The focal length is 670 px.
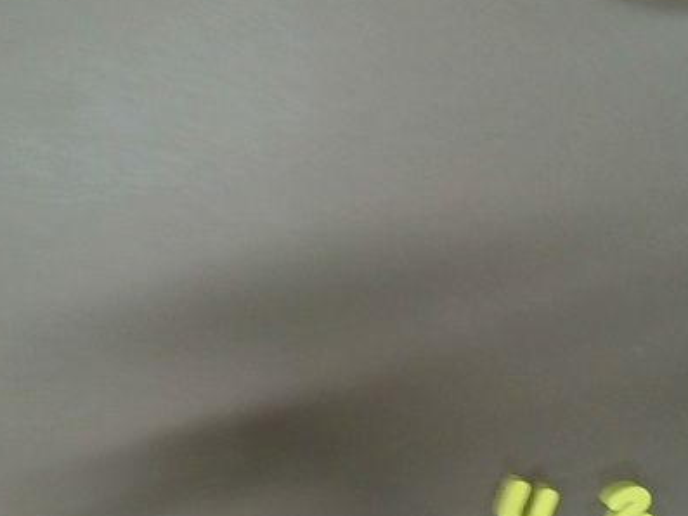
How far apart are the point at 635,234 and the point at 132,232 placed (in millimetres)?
216

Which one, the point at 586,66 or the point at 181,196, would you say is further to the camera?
the point at 586,66

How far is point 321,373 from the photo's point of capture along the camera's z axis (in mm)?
287

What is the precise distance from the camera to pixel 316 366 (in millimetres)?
287

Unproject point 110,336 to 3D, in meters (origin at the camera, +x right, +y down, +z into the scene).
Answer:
(-0.098, 0.033, 0.272)

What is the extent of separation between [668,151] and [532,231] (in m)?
0.068

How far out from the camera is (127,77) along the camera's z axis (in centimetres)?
26.4

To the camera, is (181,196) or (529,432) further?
(529,432)

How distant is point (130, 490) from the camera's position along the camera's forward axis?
0.278 meters

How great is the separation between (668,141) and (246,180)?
0.182 m

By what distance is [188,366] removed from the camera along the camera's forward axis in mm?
278

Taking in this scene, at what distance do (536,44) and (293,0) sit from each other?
10.2cm

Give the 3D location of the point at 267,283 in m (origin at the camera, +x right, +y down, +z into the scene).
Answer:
(-0.032, 0.011, 0.280)

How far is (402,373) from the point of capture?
0.293m

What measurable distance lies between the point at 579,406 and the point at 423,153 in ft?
0.441

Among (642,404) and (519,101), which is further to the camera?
(642,404)

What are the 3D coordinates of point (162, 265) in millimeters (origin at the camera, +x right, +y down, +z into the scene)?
(-75, 3, 273)

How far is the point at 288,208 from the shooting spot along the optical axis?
0.916 feet

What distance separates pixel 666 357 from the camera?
0.312 m

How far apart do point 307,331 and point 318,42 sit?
0.388 feet

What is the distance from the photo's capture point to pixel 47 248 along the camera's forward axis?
265 millimetres
